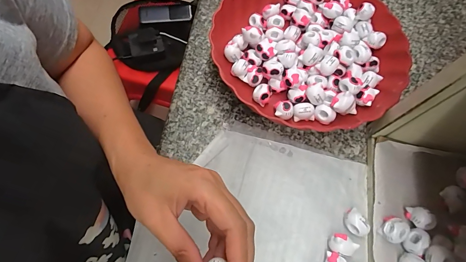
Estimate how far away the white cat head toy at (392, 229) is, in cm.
28.7
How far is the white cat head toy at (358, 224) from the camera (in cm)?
30.3
